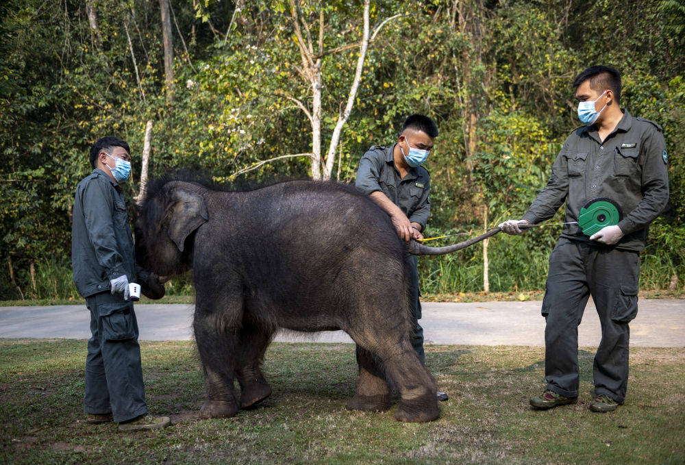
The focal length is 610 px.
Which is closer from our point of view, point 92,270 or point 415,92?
point 92,270

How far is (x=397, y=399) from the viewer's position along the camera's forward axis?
510 centimetres

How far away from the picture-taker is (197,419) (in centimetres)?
459

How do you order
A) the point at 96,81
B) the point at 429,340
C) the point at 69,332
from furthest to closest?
1. the point at 96,81
2. the point at 69,332
3. the point at 429,340

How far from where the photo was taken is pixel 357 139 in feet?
46.4

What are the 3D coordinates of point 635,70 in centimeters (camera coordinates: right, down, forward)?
(672, -372, 1401)

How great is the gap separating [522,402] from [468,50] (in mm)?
12258

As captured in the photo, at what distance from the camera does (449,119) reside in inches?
653

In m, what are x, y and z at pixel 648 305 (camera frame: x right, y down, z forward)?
(4.53, 1.09, 9.05)

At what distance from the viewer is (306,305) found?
4469 mm

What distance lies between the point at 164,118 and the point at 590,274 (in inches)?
593

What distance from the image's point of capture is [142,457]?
379cm

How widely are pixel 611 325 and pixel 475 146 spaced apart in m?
11.6

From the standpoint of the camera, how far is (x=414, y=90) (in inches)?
576

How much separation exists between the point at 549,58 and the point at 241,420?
14096 millimetres

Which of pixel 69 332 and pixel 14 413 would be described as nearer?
pixel 14 413

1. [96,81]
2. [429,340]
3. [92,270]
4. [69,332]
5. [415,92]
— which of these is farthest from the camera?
[96,81]

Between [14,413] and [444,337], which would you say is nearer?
[14,413]

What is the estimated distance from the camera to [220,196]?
4.88 metres

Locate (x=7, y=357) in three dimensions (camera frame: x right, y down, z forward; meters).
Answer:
(-3.87, 1.44, 7.05)

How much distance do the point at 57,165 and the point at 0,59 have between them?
5.79 meters

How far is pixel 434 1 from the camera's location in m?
12.7

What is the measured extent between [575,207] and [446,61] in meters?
11.6
